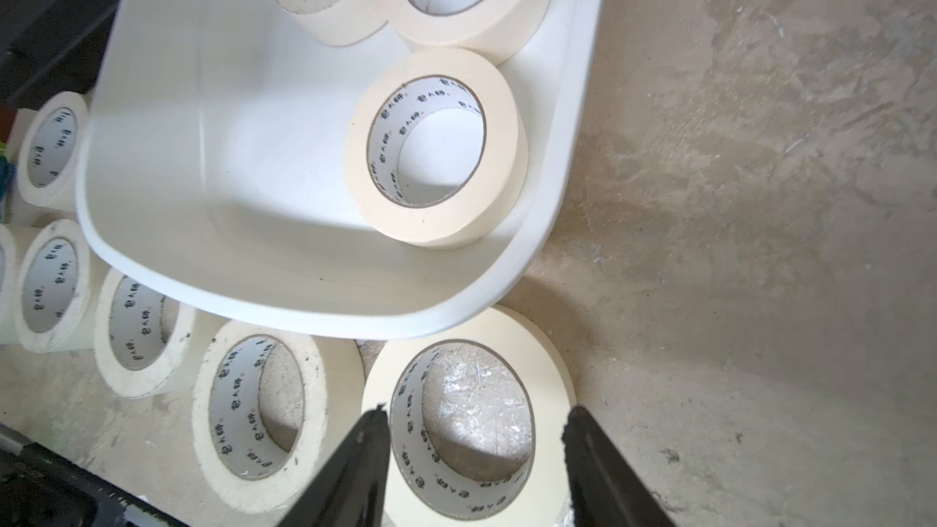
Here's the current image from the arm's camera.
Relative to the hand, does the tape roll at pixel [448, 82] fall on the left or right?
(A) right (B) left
(B) left
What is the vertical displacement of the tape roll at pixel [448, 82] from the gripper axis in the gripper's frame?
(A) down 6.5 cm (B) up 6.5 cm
(B) up 6.5 cm
